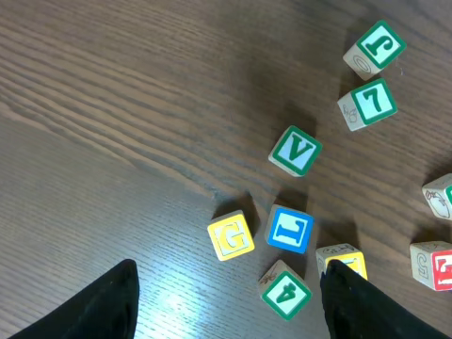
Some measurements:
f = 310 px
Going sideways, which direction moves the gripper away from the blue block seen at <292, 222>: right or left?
Left.
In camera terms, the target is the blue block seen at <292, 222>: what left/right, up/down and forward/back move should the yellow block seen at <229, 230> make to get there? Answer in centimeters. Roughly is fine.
Right by 5 centimetres / up by 1 centimetre / back by 0 centimetres.
